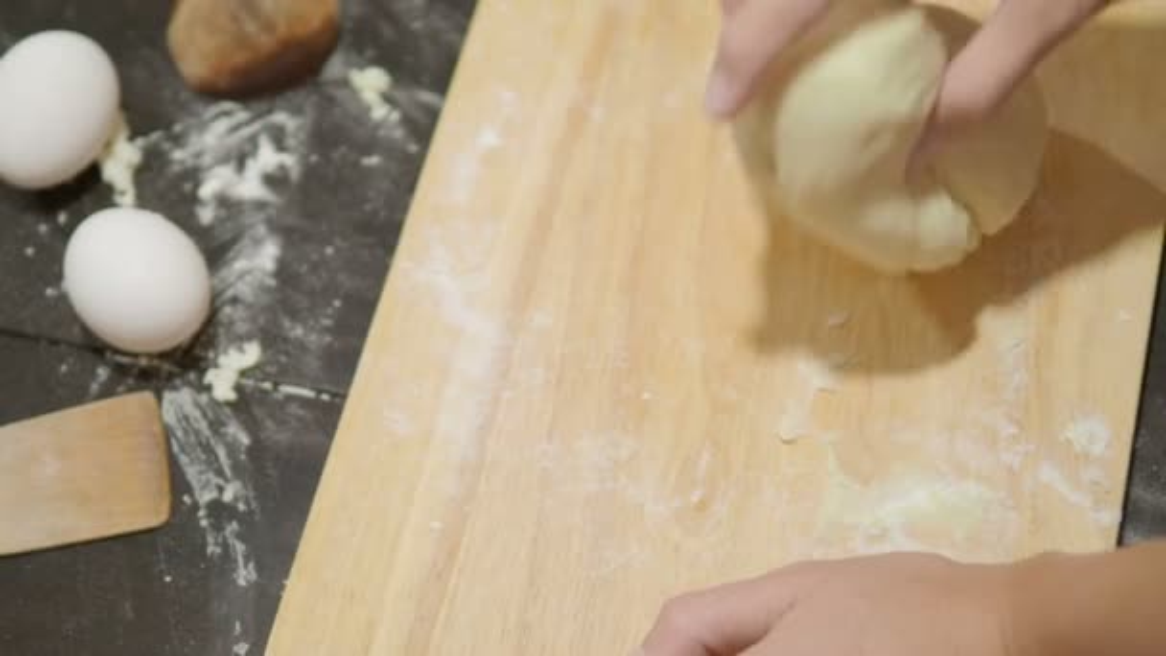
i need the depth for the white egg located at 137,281 68 cm.
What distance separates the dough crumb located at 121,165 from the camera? 75 cm.
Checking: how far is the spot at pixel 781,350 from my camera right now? 65 cm.
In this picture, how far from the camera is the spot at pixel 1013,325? 65 cm.
